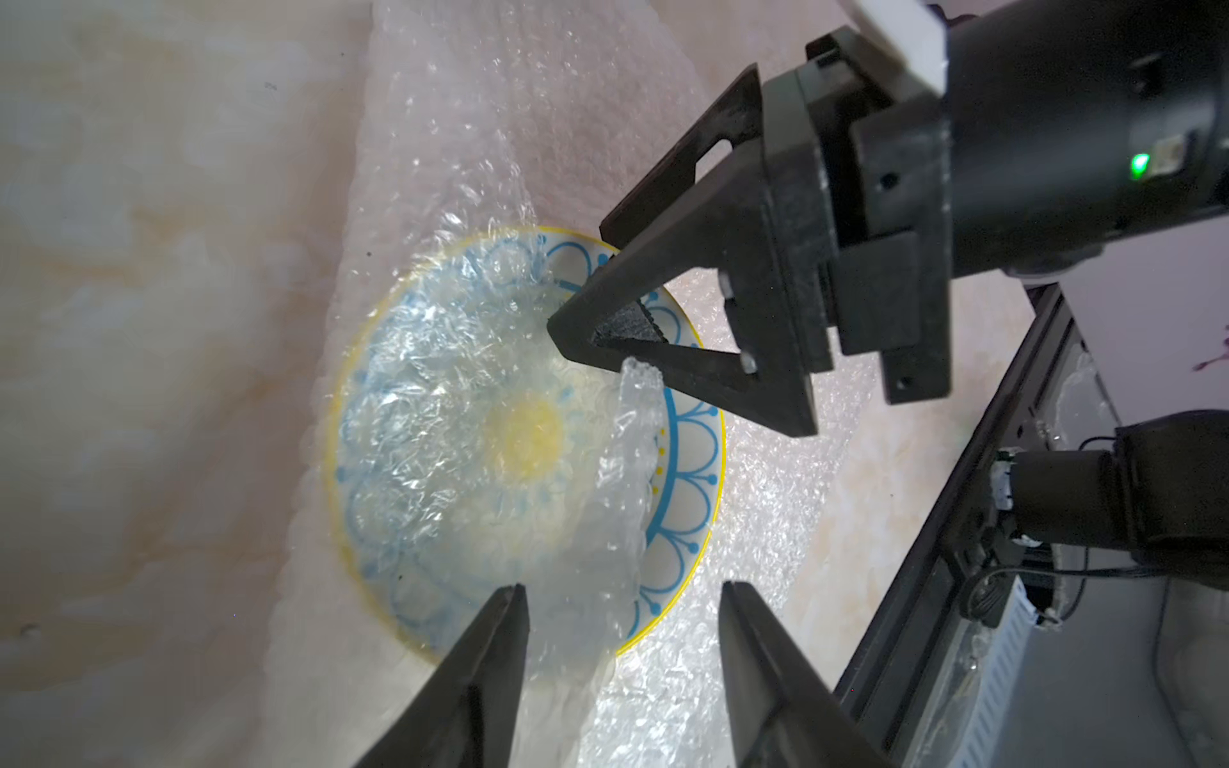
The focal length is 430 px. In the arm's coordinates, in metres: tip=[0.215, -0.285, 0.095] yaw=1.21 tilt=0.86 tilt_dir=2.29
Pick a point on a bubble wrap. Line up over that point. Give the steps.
Bubble wrap: pixel (465, 372)
Going straight down, the gripper lands at: (516, 566)
Offset right in the picture ≈ -0.029 m
Offset up in the picture ≈ 0.063 m
Picture right, in the arm's axes = (cos(yaw), sin(yaw)) = (cos(1.21), sin(1.21)) = (0.353, 0.936)
Picture up, in the arm's axes = (-sin(yaw), cos(yaw)) = (-0.936, 0.353)
Move = offset right × picture right + offset up × picture up = -0.029 × (0.353, 0.936) + 0.063 × (-0.936, 0.353) = (-0.069, -0.005) m
Goal = tip + move = (0.215, -0.285) + (-0.069, -0.005) = (0.146, -0.290) m
Distance to move = √((-0.069)² + (-0.005)²) = 0.069 m
Lined up already (within 0.02 m)? 0.069 ≥ 0.02, so no
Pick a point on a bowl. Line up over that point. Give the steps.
Bowl: pixel (690, 466)
Going straight down, the gripper lands at: (516, 566)
Offset right in the picture ≈ 0.053 m
Offset up in the picture ≈ 0.035 m
Picture right, in the arm's axes = (cos(yaw), sin(yaw)) = (cos(1.21), sin(1.21)) = (0.353, 0.936)
Picture up, in the arm's axes = (-sin(yaw), cos(yaw)) = (-0.936, 0.353)
Move = offset right × picture right + offset up × picture up = 0.053 × (0.353, 0.936) + 0.035 × (-0.936, 0.353) = (-0.014, 0.062) m
Goal = tip + move = (0.215, -0.285) + (-0.014, 0.062) = (0.201, -0.223) m
Distance to move = √((-0.014)² + 0.062²) = 0.064 m
Lined up already (within 0.02 m)? 0.064 ≥ 0.02, so no
